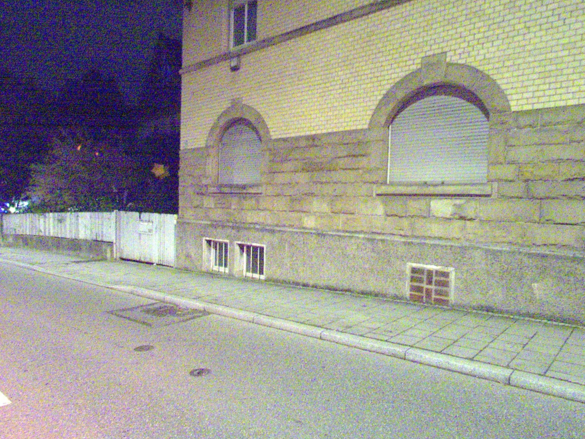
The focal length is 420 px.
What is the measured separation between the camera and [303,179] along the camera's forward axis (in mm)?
8118

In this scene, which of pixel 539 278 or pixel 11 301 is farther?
pixel 11 301

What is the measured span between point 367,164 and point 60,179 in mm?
14193

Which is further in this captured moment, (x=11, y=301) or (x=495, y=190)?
(x=11, y=301)

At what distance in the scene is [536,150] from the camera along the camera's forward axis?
541cm

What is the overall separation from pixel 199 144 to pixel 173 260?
10.3 feet

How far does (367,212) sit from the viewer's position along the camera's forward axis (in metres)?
7.15

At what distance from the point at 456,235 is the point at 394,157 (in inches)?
67.2

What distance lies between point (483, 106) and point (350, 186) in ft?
7.97

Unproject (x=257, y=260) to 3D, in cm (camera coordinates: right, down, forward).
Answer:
(-80, 91, 968)

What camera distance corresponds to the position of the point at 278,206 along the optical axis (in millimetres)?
8550

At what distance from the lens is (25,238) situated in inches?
752

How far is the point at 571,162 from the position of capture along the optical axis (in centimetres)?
514

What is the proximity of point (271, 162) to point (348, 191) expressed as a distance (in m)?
2.01

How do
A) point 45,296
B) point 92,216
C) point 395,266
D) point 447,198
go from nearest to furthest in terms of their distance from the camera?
1. point 447,198
2. point 395,266
3. point 45,296
4. point 92,216

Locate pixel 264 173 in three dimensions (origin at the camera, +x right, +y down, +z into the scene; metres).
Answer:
(-0.60, -0.93, 8.85)

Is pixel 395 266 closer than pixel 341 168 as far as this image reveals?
Yes

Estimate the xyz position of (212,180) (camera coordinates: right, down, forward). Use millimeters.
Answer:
(-1911, -911, 10108)

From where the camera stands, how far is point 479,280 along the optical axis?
5863 millimetres

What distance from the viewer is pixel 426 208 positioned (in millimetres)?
6438

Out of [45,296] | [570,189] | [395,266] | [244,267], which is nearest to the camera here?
[570,189]

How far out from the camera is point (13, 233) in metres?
20.6

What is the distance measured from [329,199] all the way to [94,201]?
11660 mm
